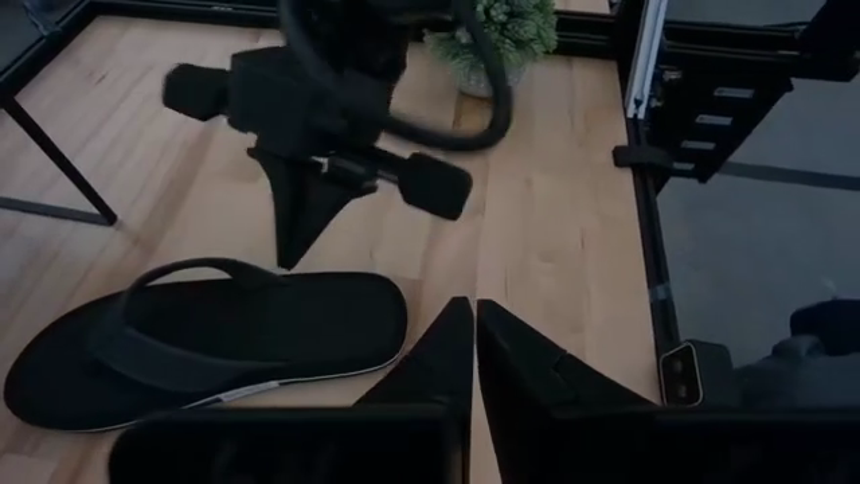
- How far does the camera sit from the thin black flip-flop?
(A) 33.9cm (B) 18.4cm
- (A)
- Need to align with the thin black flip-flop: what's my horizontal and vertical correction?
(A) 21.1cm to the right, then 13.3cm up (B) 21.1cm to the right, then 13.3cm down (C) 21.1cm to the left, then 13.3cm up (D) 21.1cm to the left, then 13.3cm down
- (D)
